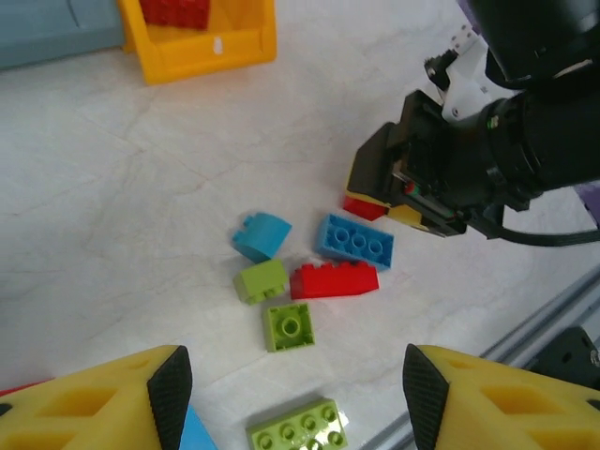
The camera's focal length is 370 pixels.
the lime green lego located at (x=259, y=283) - width (cm): 4.0
the red lego located at (x=351, y=278) depth value (cm): 28.5
more distant: the lime green lego located at (x=259, y=283) or the blue lego located at (x=342, y=239): blue lego
